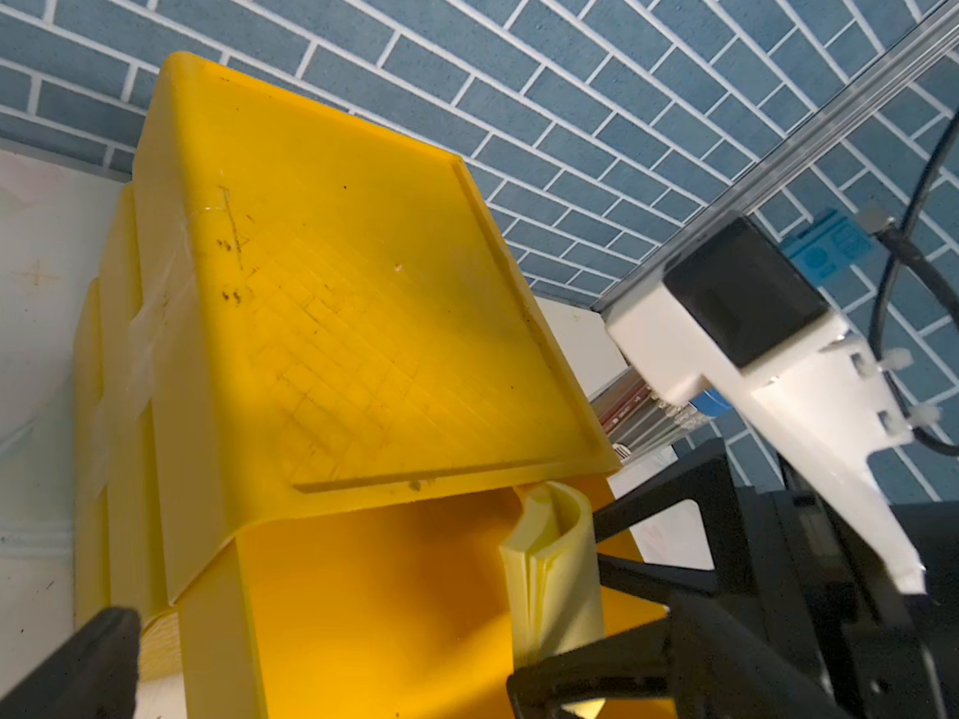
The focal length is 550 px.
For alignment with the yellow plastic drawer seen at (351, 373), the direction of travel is left.
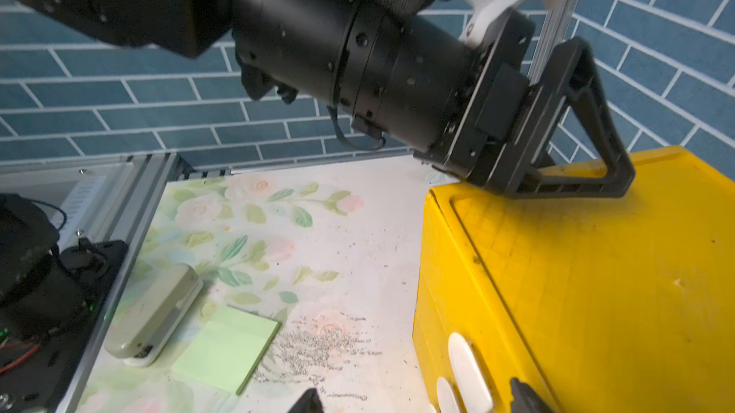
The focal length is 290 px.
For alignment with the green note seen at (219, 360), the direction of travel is left.
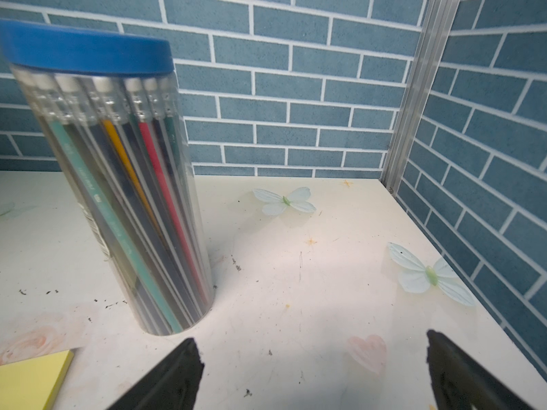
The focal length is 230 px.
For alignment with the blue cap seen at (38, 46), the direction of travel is left.
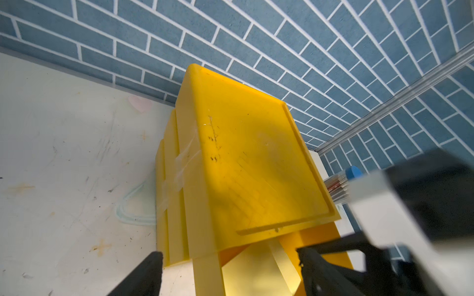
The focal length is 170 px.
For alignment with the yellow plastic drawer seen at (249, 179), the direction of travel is right.
